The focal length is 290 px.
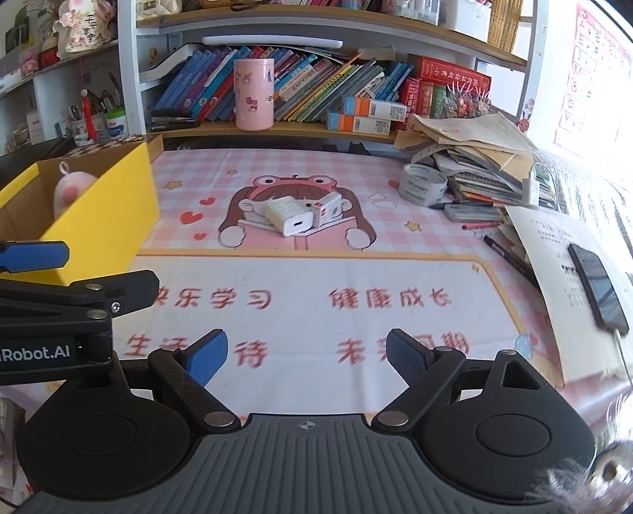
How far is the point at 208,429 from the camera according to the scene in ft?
0.17

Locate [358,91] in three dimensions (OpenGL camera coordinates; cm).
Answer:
(12.2, 40.0, -59.7)

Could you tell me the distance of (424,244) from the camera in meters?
0.38

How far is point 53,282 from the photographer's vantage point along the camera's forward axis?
0.603ft

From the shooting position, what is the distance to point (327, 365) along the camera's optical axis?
239 millimetres

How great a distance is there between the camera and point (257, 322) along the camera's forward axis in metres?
0.27

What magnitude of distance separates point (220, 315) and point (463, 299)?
0.27m

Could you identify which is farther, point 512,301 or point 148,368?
point 512,301

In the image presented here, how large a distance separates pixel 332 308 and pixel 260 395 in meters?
0.11

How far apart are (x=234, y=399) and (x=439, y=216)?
39.8 centimetres

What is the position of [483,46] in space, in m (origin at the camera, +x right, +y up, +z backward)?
(0.391, 0.477, -0.426)

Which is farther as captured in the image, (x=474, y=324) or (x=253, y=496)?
(x=474, y=324)

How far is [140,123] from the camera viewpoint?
1.819ft

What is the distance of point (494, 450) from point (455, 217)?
0.45 m

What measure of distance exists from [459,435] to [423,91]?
796 millimetres

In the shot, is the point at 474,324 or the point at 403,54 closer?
the point at 474,324

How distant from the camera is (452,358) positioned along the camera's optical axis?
8.1 centimetres

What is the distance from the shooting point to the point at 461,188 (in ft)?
1.53

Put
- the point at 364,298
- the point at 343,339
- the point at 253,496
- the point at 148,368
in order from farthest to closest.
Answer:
the point at 364,298, the point at 343,339, the point at 148,368, the point at 253,496

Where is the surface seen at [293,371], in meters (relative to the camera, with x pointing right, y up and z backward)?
(-0.011, -0.090, -0.233)

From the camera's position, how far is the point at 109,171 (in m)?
0.25

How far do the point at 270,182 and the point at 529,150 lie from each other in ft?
1.69

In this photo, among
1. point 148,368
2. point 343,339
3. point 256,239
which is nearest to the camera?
point 148,368
